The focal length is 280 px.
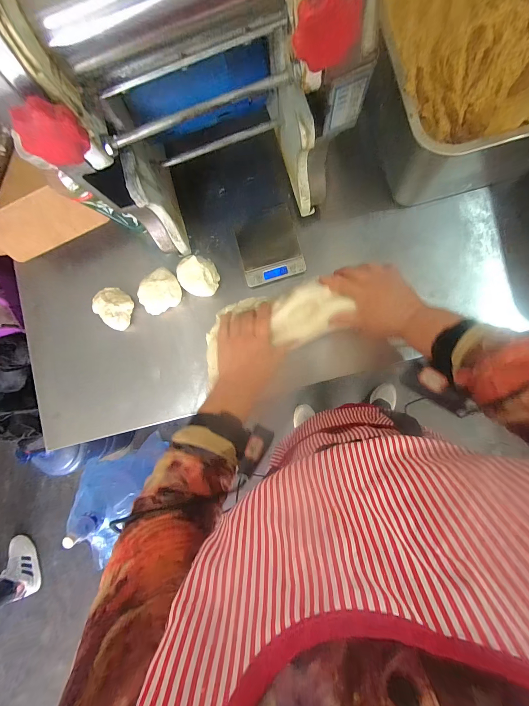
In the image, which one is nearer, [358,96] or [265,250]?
[358,96]

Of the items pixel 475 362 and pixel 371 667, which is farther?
pixel 475 362

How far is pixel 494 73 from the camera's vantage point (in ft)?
1.29

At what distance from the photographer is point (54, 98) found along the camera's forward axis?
0.21 m

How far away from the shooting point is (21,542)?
135.3 cm

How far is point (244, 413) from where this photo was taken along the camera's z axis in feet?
1.26

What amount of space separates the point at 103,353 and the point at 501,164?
730 millimetres

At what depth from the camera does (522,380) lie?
10.51 inches

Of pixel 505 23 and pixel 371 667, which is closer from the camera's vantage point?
pixel 371 667

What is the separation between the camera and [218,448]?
0.35 meters

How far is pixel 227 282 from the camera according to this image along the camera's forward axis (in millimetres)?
515

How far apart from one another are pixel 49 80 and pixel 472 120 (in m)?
0.49

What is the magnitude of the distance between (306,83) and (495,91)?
34.8 centimetres

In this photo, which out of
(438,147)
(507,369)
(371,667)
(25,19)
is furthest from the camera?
(438,147)

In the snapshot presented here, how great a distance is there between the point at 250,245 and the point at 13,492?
1724mm

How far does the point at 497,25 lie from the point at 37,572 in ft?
7.25

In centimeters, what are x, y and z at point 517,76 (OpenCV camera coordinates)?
(35.2, -38.4, 39.1)

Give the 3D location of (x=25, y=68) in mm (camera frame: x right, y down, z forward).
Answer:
(-161, -192, 191)

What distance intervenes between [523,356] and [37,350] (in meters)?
0.75

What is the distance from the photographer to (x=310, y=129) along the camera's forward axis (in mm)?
319

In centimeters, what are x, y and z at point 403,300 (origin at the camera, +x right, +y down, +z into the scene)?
(18.9, -7.1, 38.1)

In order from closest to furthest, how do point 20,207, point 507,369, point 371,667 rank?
point 371,667
point 507,369
point 20,207

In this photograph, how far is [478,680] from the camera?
0.410 ft
